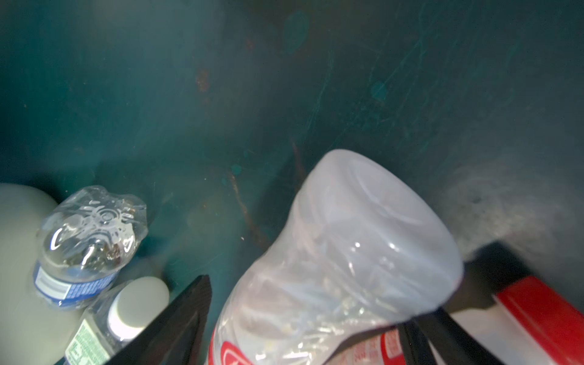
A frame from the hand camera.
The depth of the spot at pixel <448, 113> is 9 centimeters.
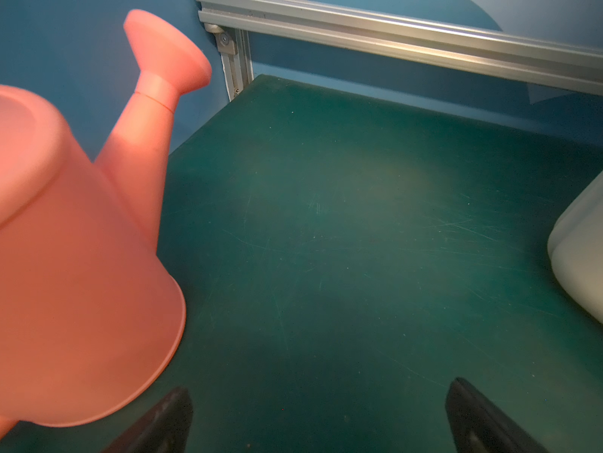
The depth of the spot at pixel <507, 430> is 6 centimeters.
